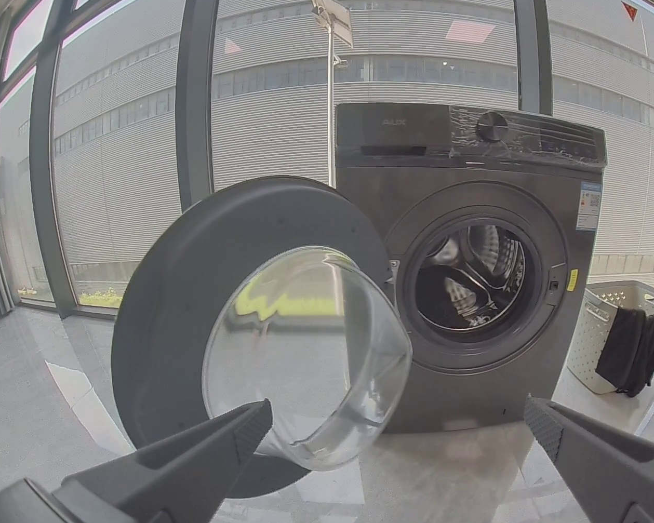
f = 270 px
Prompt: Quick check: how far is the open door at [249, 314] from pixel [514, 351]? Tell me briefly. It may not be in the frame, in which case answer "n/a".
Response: Estimated: 61.9cm.

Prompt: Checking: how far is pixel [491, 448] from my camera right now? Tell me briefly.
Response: The depth is 56.0cm.

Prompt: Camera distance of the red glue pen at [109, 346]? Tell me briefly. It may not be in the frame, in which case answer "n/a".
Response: n/a

